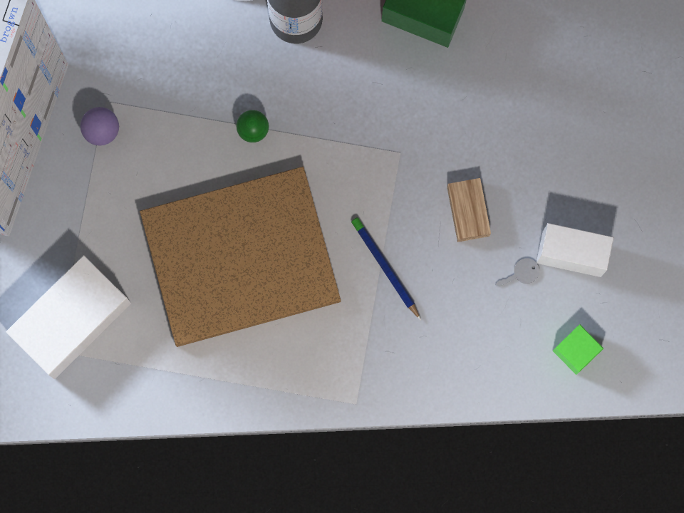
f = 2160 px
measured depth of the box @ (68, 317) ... 7.6 ft.
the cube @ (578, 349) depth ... 7.7 ft.
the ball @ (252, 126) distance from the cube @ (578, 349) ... 1.4 ft.
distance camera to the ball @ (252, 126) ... 7.8 ft.
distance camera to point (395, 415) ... 7.8 ft.
